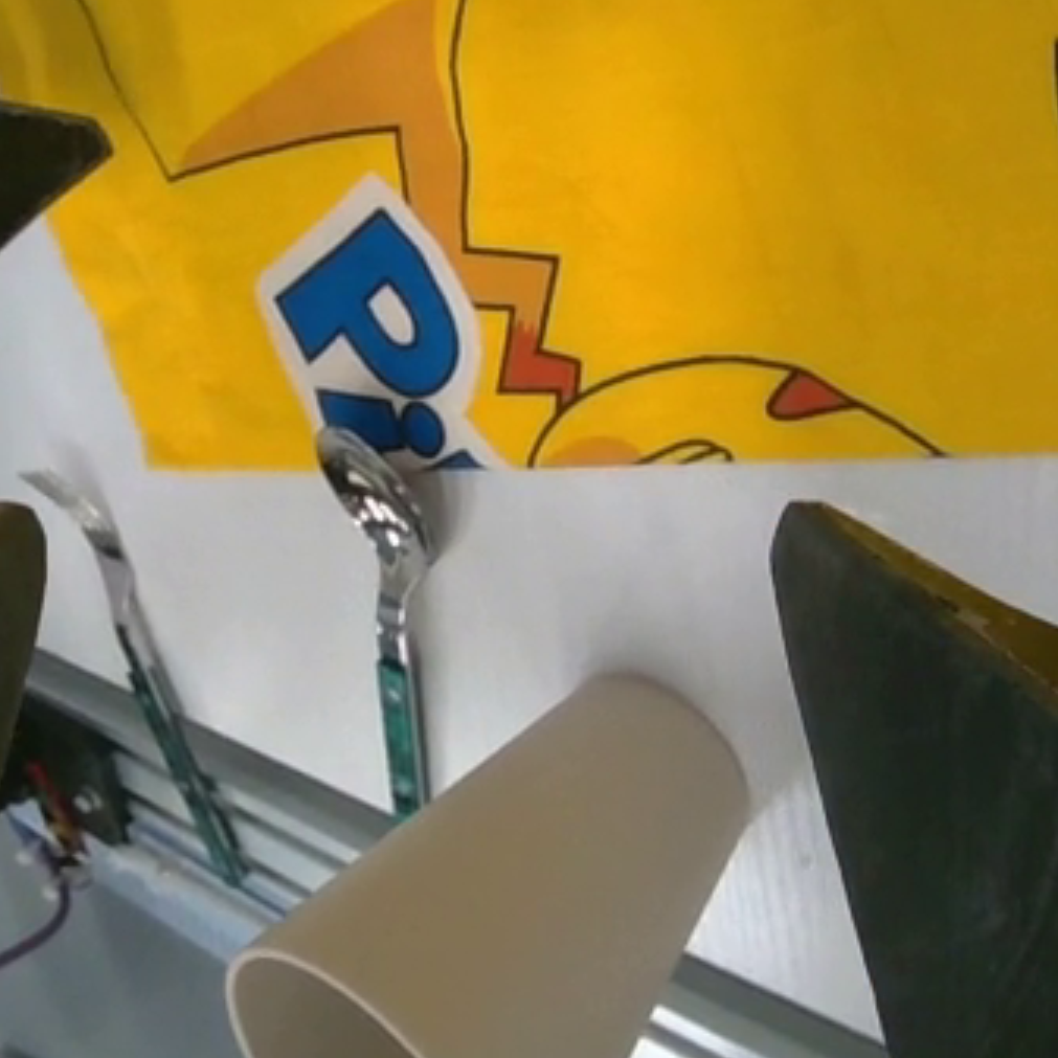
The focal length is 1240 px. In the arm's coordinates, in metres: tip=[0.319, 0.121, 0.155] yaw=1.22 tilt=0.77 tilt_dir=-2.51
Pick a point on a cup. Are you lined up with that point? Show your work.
Cup: at (488, 959)
Spot straight below the gripper: (852, 212)
Error right in the image: about -0.018 m
Error up in the image: about -0.147 m
Image right, in the arm's axes = (cos(yaw), sin(yaw)) = (cos(1.22), sin(1.22)) = (0.344, 0.939)
Image up, in the arm's axes = (-sin(yaw), cos(yaw)) = (-0.939, 0.344)
Move = error right * image right + error up * image up = -0.018 * (0.344, 0.939) + (-0.147) * (-0.939, 0.344) = (0.132, -0.067) m
Goal = tip + move = (0.319, 0.121) + (0.132, -0.067) = (0.451, 0.054) m
Length of the move = sqrt(0.132^2 + (-0.067)^2) = 0.148 m
Lined up (within 0.02 m)? 0.148 >= 0.02, so no
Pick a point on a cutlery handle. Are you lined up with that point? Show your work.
Cutlery handle: at (397, 673)
Spot straight below the gripper: (852, 212)
Error right in the image: about -0.122 m
Error up in the image: about -0.190 m
Image right, in the arm's axes = (cos(yaw), sin(yaw)) = (cos(1.22), sin(1.22)) = (0.344, 0.939)
Image up, in the arm's axes = (-sin(yaw), cos(yaw)) = (-0.939, 0.344)
Move = error right * image right + error up * image up = -0.122 * (0.344, 0.939) + (-0.190) * (-0.939, 0.344) = (0.136, -0.180) m
Goal = tip + move = (0.319, 0.121) + (0.136, -0.180) = (0.455, -0.059) m
Length of the move = sqrt(0.136^2 + (-0.180)^2) = 0.226 m
Lined up (within 0.02 m)? 0.226 >= 0.02, so no
